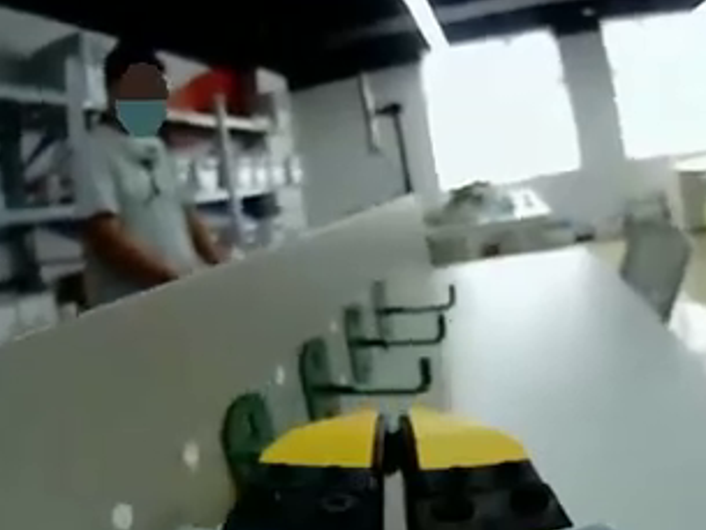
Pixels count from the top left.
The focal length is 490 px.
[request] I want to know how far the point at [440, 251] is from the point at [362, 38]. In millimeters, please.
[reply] About 2622 mm.
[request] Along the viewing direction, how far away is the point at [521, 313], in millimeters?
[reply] About 1189 mm.
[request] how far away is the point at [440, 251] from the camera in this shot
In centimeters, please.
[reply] About 354.6 cm.
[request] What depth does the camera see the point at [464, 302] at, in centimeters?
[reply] About 142.8 cm.
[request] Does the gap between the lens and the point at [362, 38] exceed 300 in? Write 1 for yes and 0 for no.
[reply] 0
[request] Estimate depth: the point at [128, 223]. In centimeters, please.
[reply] About 138.0 cm.
